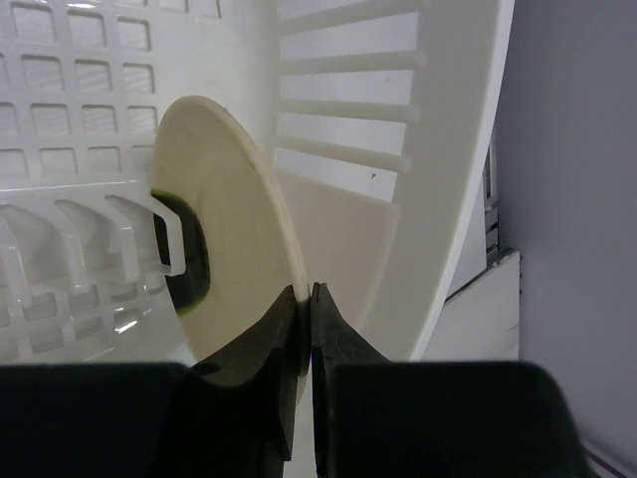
* **the surface at (599, 145) distance from viewpoint:** 35.9 centimeters
* **the cream plate at (229, 219) z distance from camera:** 19.1 centimeters
* **distance from camera to the surface at (77, 343):** 23.3 centimeters
* **greater camera distance (the surface at (491, 102), the surface at (438, 342)):** the surface at (438, 342)
* **the cream plate at (229, 219) to the surface at (77, 343) straight line:** 13.1 centimeters
* **the surface at (582, 317) distance from the surface at (256, 193):** 46.9 centimeters
